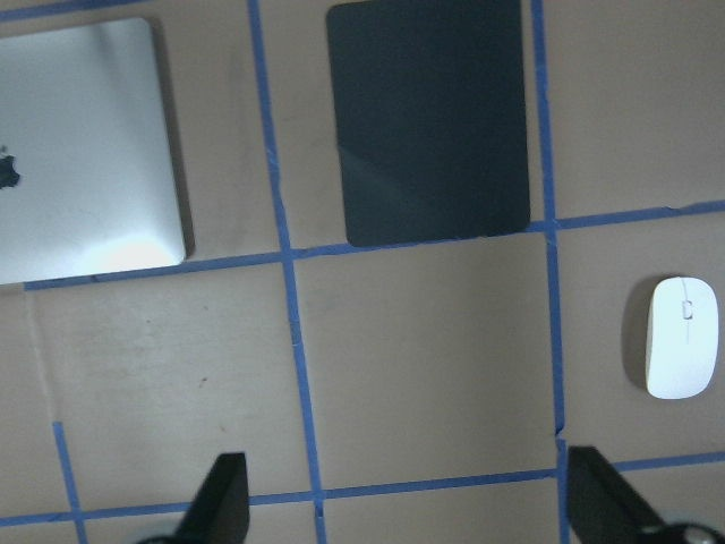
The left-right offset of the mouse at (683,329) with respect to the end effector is 10in to the right.
